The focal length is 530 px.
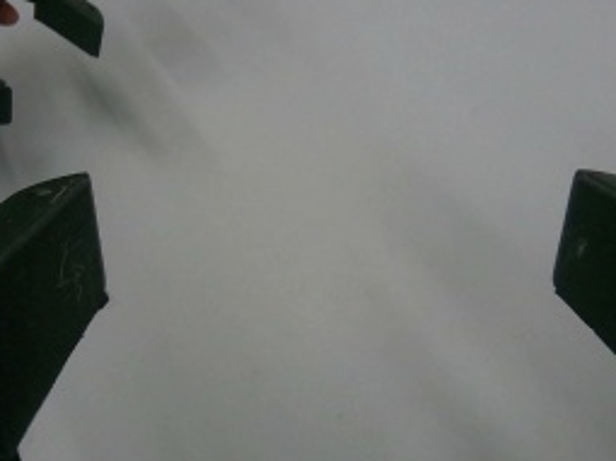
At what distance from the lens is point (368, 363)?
0.196 meters

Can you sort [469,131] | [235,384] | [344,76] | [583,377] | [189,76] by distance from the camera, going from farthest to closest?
[189,76]
[344,76]
[469,131]
[235,384]
[583,377]

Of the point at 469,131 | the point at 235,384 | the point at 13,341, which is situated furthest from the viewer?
the point at 469,131

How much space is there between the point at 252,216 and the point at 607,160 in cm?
14.8

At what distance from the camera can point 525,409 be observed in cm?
17.4

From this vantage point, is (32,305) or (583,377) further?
(583,377)

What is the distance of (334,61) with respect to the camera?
272 mm

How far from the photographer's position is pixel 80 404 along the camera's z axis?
0.736 feet

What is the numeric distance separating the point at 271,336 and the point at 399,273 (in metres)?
0.057

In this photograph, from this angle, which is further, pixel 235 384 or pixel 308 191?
pixel 308 191

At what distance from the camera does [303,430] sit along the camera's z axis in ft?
0.628

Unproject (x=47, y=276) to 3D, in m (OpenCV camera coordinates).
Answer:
(-0.039, 0.007, 0.077)

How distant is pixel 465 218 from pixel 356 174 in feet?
0.170

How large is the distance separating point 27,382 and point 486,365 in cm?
15.1

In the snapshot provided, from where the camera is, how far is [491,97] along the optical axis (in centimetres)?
23.2

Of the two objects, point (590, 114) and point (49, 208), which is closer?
point (49, 208)

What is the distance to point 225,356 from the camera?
0.702 ft

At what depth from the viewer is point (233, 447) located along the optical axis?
196 millimetres

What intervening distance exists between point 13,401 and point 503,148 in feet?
0.659

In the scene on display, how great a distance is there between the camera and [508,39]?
245 millimetres

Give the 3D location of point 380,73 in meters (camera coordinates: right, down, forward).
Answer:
(0.036, -0.078, 0.258)

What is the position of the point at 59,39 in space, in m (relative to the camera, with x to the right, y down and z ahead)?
(-0.181, -0.139, 0.368)

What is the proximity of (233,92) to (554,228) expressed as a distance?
176 mm
